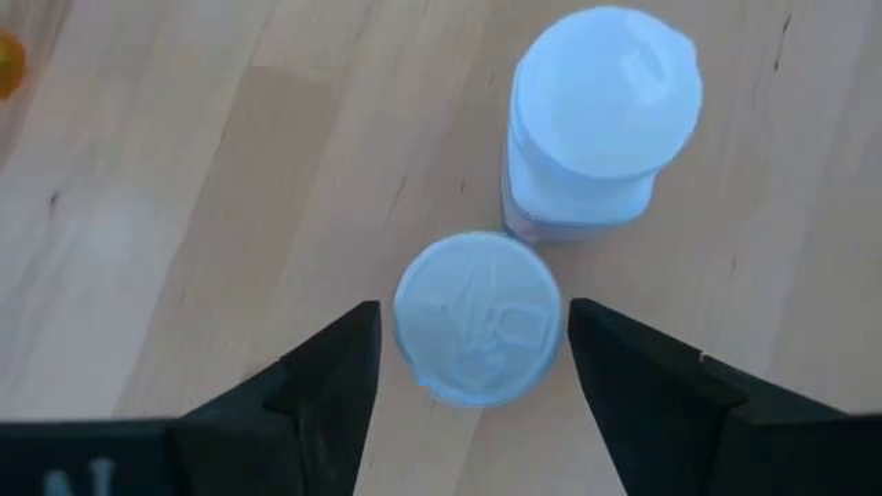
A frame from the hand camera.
- If an object sitting exactly at the photo's centre swapped places with the white bottle at (596,116), which way would the white bottle at (596,116) move, left or right?
- Left
- Would the centre of the photo get closer to the white bottle at (596,116) if the white bottle at (596,116) were nudged slightly rightward?
- No
